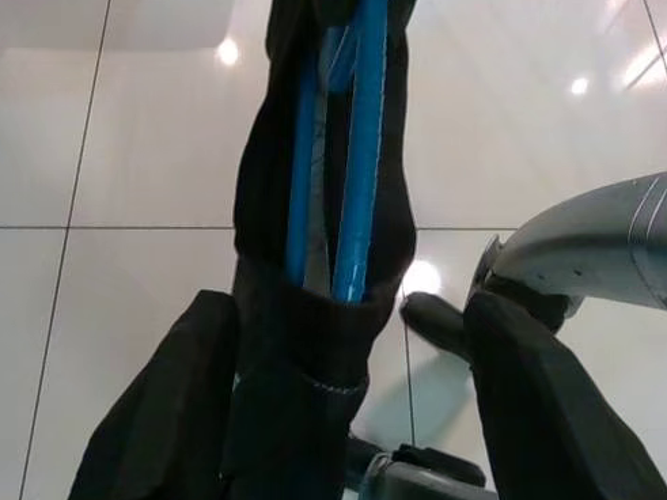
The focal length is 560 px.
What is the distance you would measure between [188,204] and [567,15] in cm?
83.4

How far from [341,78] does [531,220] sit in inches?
14.96

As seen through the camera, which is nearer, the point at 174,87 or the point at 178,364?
the point at 178,364

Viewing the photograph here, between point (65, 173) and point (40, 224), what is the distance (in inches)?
3.84

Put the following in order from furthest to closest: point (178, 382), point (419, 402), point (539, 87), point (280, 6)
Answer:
point (539, 87) → point (419, 402) → point (280, 6) → point (178, 382)

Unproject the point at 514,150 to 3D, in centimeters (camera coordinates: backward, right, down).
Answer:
(-95.4, 30.6, -17.1)

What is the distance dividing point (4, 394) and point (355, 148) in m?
0.782

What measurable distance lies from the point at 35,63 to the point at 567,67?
38.44 inches

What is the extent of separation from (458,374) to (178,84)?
67.8 centimetres

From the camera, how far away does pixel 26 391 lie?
73.6 cm

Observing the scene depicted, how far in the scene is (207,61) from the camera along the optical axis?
996 millimetres

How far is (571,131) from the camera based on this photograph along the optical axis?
0.978 metres

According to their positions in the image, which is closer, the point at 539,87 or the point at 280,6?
the point at 280,6

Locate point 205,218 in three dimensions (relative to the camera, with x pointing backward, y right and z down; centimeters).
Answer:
(-86.5, -20.5, -5.1)

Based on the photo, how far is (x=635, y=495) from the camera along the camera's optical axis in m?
0.067

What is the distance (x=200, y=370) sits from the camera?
80 mm

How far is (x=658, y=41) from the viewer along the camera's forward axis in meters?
1.083

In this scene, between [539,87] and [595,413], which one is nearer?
[595,413]

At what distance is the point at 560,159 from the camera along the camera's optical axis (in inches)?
37.41

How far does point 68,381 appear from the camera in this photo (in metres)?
0.747

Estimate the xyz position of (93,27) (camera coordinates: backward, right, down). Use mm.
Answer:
(-1006, -455, -420)

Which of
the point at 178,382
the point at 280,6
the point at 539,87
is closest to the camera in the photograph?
the point at 178,382

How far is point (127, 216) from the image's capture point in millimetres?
854
